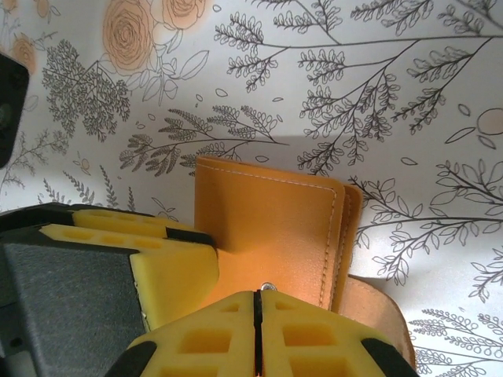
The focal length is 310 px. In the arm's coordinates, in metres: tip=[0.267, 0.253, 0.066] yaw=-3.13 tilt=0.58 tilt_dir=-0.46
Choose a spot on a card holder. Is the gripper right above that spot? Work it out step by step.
Card holder: pixel (275, 220)
Spot straight below the gripper: (300, 261)
Gap right in the image: about -0.012 m
Gap up in the image: about 0.016 m
Image right, in the arm's axes = (cos(yaw), sin(yaw)) = (cos(-3.13), sin(-3.13)) = (-1.000, -0.012)
Image up, in the arm's axes = (-sin(yaw), cos(yaw)) = (0.012, -1.000)
Move = gap right * image right + gap up * image up = -0.012 * (-1.000, -0.012) + 0.016 * (0.012, -1.000) = (0.012, -0.016) m
Goal = tip + move = (0.267, 0.253) + (0.012, -0.016) = (0.279, 0.237) m
Distance to move = sqrt(0.012^2 + (-0.016)^2) = 0.02000 m
Lined up (within 0.02 m)? 0.02000 >= 0.02, so no
